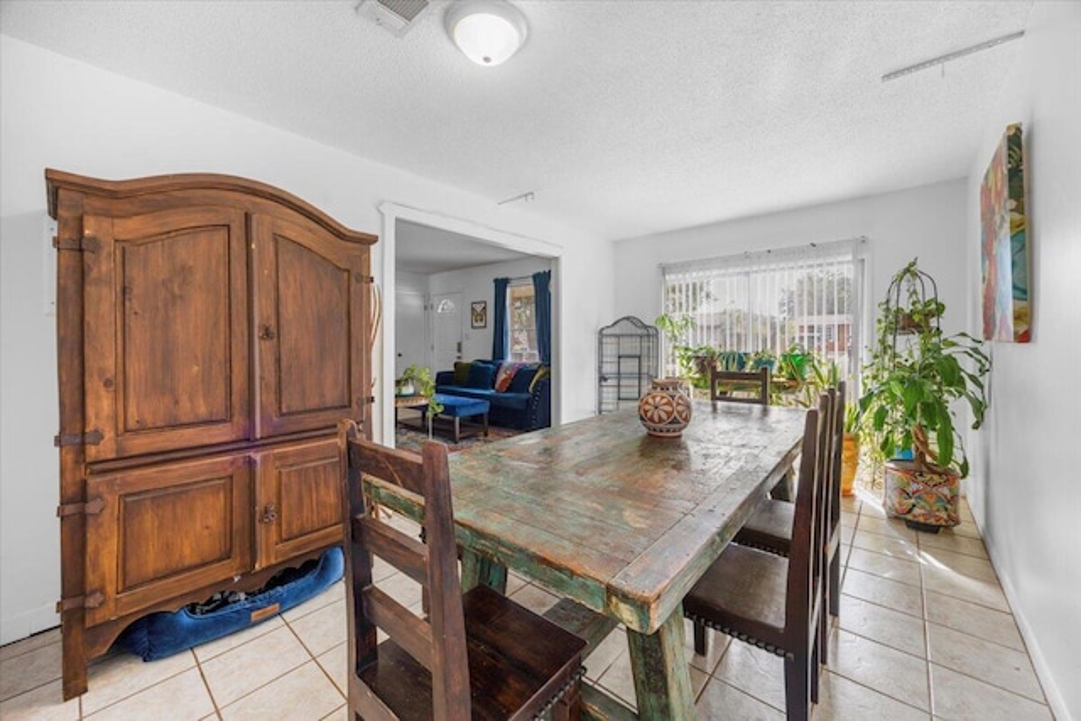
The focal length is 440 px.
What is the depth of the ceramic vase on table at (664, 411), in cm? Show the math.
Endpoints: (664, 378), (664, 437)
Real size ≈ 24.8 cm
Size in pixels = 437 - 378 = 59 px
Distance = focal length × real size / size in pixels = 440 × 24.8 / 59 = 184.9 cm
